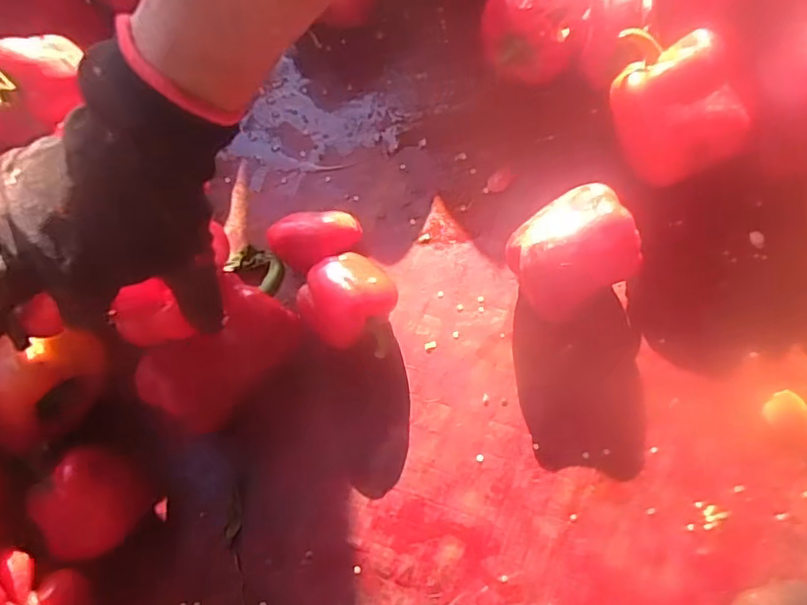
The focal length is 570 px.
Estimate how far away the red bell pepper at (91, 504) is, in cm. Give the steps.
Opposite edges: (137, 463), (49, 553)
Physical size ≈ 8.6 cm
Size in pixels = √((137 - 49)² + (553 - 463)²) = 126 px
Distance = focal length × physical size / size in pixels = 570 × 8.6 / 126 = 38.9 cm
